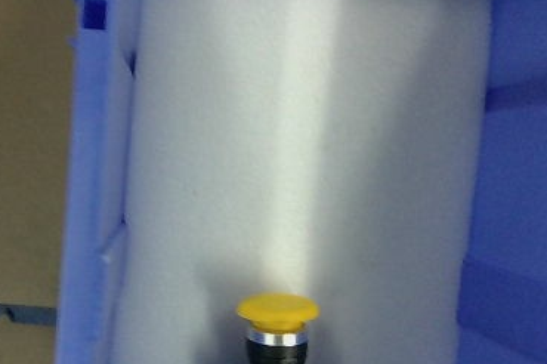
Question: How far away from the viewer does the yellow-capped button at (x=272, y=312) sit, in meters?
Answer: It's about 0.312 meters away.

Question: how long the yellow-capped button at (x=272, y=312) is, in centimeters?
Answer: Around 3.7 centimeters, longest side.

